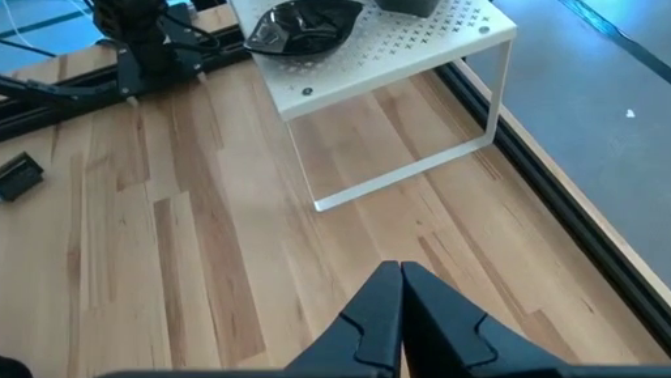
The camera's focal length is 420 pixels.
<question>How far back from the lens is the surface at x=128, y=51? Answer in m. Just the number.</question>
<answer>0.682</answer>
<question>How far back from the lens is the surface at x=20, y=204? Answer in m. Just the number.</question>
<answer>0.563</answer>
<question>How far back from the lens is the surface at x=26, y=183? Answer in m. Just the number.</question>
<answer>0.573</answer>
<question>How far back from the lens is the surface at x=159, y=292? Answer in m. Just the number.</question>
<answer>0.452</answer>
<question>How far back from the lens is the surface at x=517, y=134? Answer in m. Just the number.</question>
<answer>0.479</answer>
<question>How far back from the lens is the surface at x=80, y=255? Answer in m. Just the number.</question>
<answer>0.498</answer>
